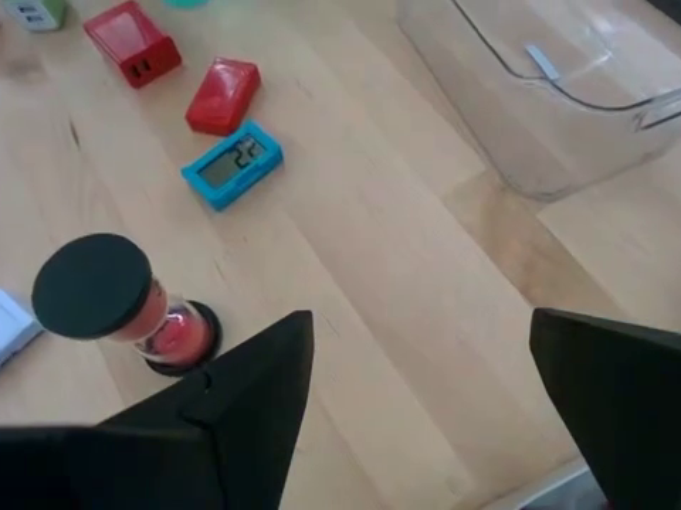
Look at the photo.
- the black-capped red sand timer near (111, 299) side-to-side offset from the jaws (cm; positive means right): -12.3
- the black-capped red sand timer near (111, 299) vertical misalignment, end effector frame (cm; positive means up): -2.9
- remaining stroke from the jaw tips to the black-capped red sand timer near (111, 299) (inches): 2.9
